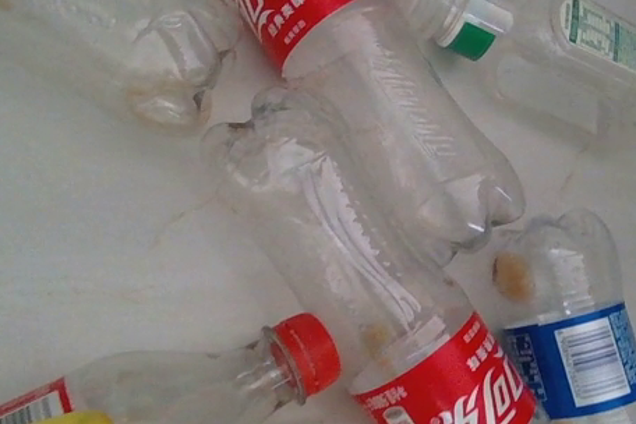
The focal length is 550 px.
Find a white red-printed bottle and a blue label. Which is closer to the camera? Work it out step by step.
White red-printed bottle: pixel (184, 409), depth ≈ 18.0 cm
Blue label: pixel (579, 363), depth ≈ 23.1 cm
Depths: 18.0 < 23.1
Answer: white red-printed bottle
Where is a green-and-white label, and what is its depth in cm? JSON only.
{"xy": [592, 28], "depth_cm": 28.0}
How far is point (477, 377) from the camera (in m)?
0.201
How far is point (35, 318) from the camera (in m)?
0.205
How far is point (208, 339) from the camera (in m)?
0.227
